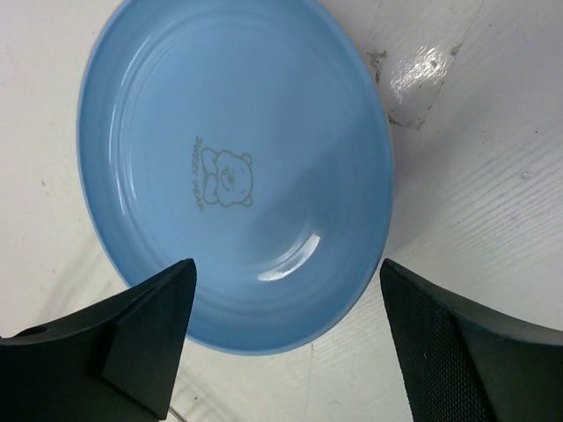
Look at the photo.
### Is the blue plate seen at (x=233, y=167) within 0.8 in of the gripper's line of approach? (yes/no)
no

### remaining TCP advance to the blue plate seen at (x=233, y=167)? Answer in a sentence.
The remaining forward travel before the fingers are even with the blue plate seen at (x=233, y=167) is 2.8 in.

